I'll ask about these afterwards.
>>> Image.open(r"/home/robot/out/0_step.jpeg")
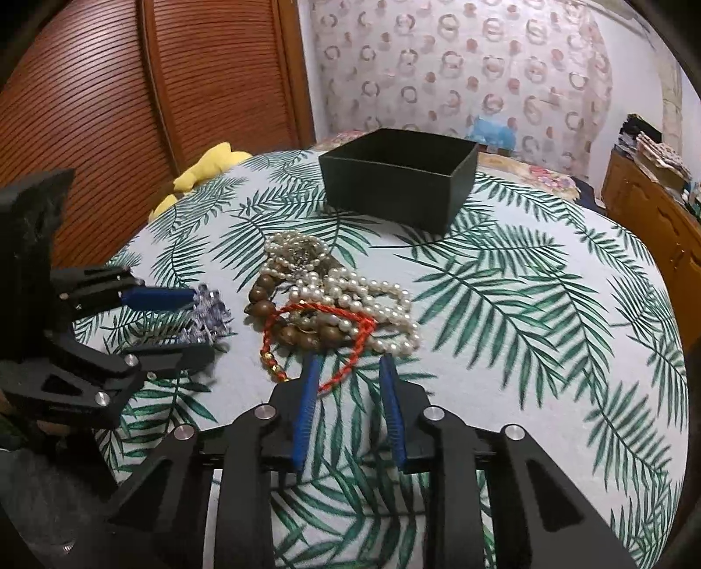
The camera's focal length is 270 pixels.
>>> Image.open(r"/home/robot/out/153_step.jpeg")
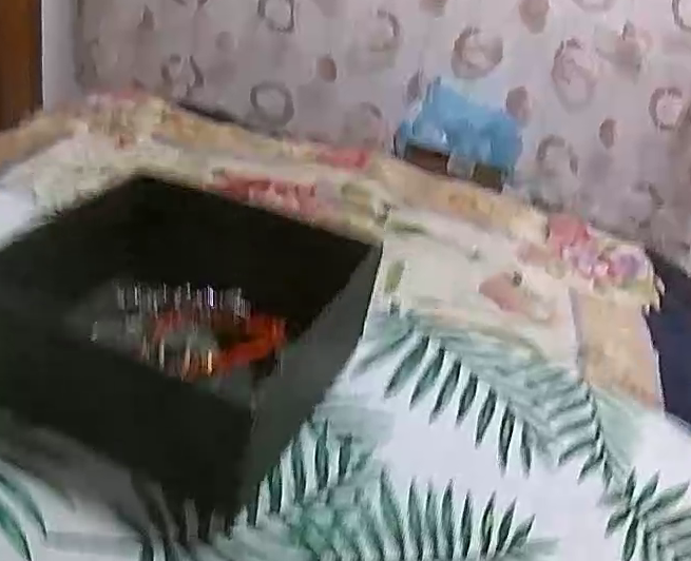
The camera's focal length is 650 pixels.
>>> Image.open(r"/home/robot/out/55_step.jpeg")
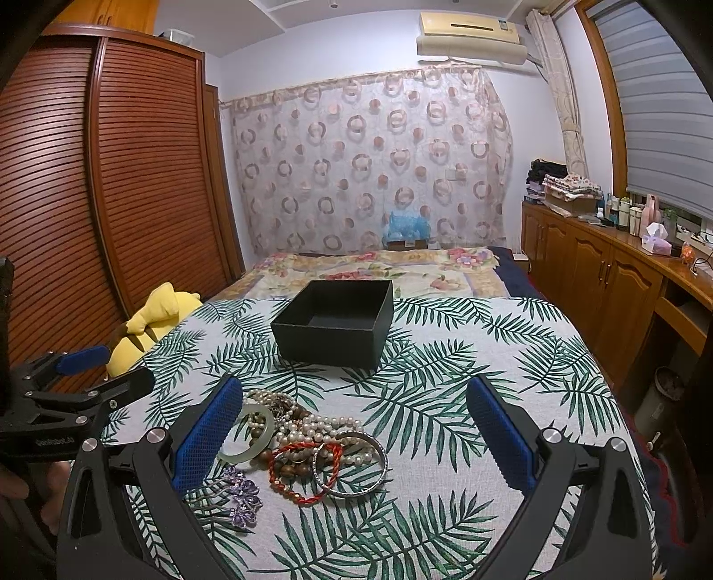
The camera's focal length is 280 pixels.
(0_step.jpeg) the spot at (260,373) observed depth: 15.2 centimetres
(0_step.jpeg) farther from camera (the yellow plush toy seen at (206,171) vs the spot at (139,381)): the yellow plush toy seen at (206,171)
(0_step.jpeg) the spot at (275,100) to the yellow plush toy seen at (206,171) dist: 75.3 centimetres
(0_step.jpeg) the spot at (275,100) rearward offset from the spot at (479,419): 93.6 centimetres
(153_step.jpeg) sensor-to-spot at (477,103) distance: 202.8 centimetres
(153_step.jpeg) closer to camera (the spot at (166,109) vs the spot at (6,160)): the spot at (6,160)
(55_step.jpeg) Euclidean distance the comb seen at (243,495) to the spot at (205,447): 16.5 centimetres
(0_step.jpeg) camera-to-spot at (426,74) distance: 143.1 centimetres
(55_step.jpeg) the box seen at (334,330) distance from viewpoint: 29.7 centimetres
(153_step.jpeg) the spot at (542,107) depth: 198.5 centimetres
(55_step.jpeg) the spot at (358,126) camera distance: 185.3 centimetres
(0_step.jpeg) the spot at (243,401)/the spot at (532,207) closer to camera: the spot at (243,401)
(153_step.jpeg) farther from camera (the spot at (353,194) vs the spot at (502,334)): the spot at (353,194)
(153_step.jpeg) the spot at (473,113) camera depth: 201.9 centimetres
